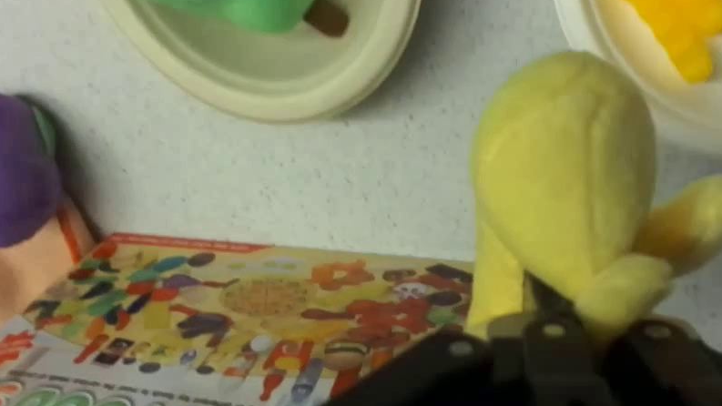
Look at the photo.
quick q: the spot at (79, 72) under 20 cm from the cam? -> no
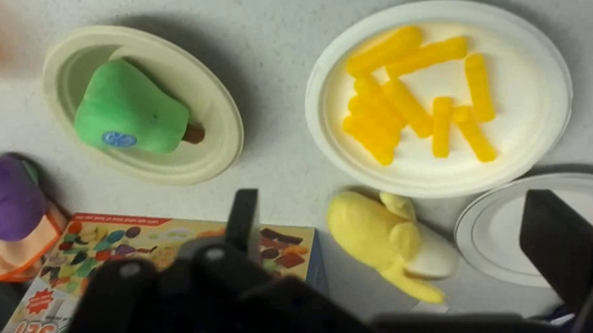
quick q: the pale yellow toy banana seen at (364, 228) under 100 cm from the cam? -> yes
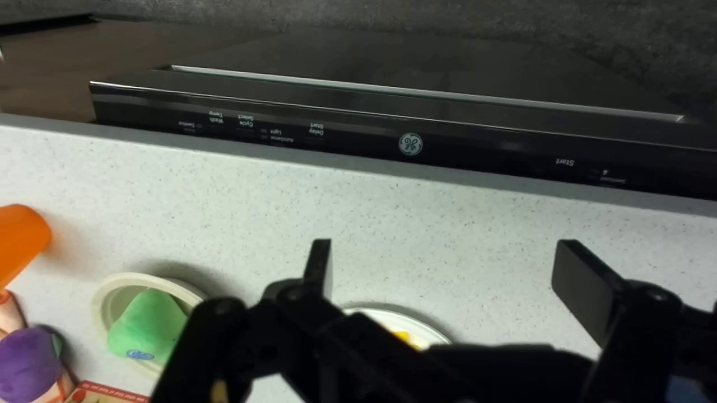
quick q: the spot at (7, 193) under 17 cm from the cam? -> no
